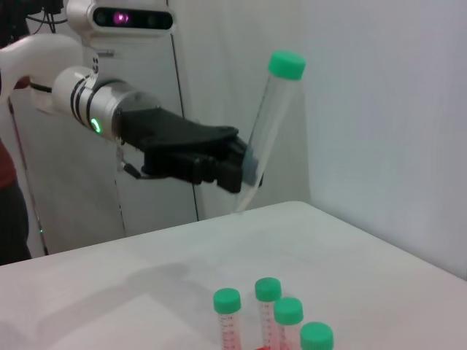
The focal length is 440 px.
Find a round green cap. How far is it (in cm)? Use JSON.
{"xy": [228, 302], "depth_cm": 32.7}
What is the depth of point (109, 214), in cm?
203.2
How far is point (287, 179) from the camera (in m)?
1.21
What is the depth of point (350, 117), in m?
0.75
